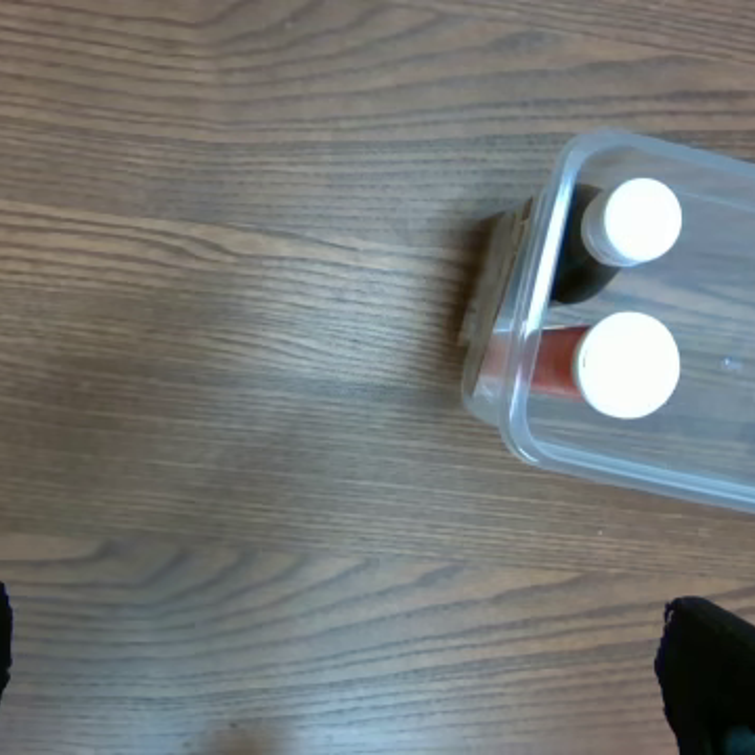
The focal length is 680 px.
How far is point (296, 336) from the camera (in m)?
0.34
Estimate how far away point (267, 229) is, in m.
0.34
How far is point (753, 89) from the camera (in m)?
0.37
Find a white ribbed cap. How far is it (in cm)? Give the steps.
Pixel: (634, 212)
Endpoints: (583, 239), (681, 207)
Apparent span = √((681 − 583)² + (239 − 207)²) = 103 px
Real span ≈ 3.5 cm
Distance = focal length × real span / apparent span = 680 × 3.5 / 103 = 23.1 cm
